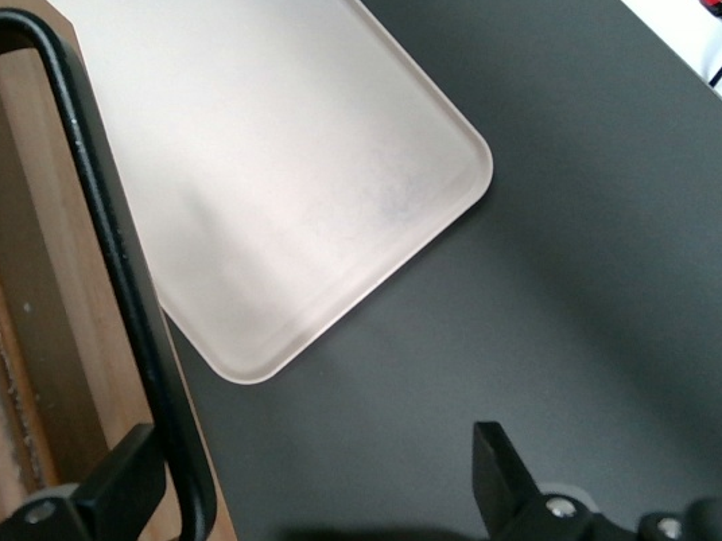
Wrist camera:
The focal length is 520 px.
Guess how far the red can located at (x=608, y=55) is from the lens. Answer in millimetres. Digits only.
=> Not in this picture
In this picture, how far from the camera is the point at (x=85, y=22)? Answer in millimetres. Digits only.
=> 398
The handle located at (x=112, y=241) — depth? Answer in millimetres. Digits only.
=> 141
